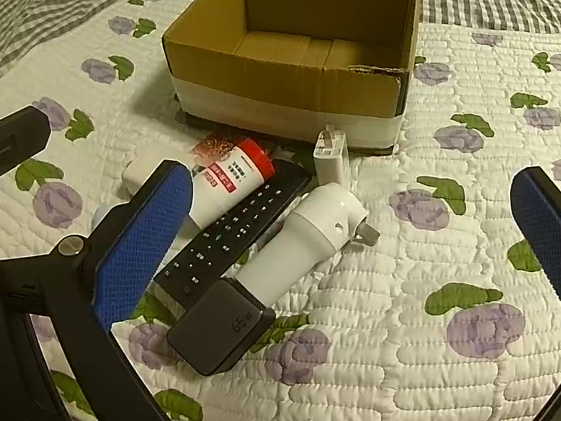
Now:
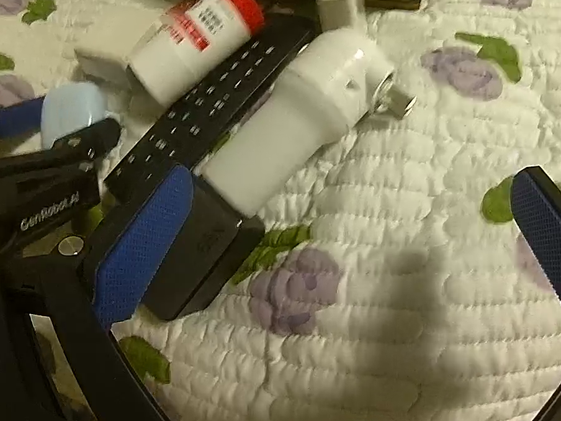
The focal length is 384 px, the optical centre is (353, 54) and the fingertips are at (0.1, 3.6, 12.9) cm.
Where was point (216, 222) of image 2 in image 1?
[245, 311]
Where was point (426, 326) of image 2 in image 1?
[385, 376]
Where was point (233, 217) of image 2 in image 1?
[257, 308]
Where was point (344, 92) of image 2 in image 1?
[333, 229]
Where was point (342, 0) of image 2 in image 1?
[332, 159]
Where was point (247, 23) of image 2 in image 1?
[262, 173]
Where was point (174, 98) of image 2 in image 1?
[207, 223]
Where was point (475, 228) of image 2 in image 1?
[419, 318]
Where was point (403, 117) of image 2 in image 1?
[373, 244]
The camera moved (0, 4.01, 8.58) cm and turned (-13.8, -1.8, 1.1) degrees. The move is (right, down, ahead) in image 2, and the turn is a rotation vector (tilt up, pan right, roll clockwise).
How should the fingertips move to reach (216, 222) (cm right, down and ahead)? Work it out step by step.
In image 1: (245, 311)
Lens distortion: too large to triangulate
Depth by eye ≈ 14.4 cm
Right of the camera ≈ -5.8 cm
Down from the camera ≈ 7.1 cm
From the fingertips = (right, down, depth) − fingertips = (-5.8, 7.1, 14.4) − (0.1, 3.6, 12.9) = (-5.9, 3.5, 1.5) cm
Between the fingers? no
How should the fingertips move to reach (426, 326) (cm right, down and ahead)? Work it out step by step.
In image 1: (385, 376)
Lens distortion: too large to triangulate
Depth by eye ≈ 11.3 cm
Right of the camera ≈ 2.7 cm
Down from the camera ≈ 9.9 cm
From the fingertips = (right, down, depth) − fingertips = (2.7, 9.9, 11.3) − (0.1, 3.6, 12.9) = (2.6, 6.3, -1.6) cm
Between the fingers? no
